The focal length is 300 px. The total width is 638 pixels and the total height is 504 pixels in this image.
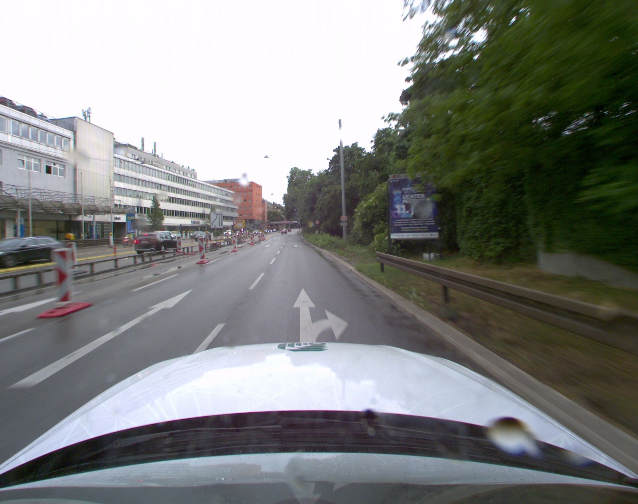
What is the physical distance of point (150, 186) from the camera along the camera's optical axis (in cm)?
7351

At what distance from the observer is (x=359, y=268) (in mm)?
10871

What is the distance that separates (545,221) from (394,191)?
5.91m

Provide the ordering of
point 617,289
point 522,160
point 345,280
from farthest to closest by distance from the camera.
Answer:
point 345,280 → point 522,160 → point 617,289

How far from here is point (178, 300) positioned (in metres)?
6.46

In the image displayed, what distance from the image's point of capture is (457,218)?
1198 centimetres

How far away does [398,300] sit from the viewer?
20.6 ft

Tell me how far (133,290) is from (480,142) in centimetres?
894

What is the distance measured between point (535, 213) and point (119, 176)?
2988 inches

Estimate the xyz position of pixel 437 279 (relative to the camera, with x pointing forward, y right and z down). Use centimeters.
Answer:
(556, 209, 47)

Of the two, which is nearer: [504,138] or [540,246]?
[504,138]

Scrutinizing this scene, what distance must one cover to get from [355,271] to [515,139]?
6.24m

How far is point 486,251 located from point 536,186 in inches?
138

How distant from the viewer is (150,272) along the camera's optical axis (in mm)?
11186

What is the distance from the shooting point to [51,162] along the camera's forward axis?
3810 centimetres

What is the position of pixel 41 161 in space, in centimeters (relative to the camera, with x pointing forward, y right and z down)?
(3668, -3756, -1206)

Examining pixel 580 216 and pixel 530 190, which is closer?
pixel 580 216

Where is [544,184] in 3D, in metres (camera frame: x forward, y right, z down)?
(6.96, 5.01, -1.51)

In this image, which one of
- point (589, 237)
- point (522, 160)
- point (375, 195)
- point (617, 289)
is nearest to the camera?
point (617, 289)

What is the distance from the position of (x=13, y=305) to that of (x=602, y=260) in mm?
12039

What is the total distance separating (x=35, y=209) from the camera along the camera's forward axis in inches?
1163

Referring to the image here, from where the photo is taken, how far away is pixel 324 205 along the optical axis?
31.1 meters

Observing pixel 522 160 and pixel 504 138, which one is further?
pixel 522 160
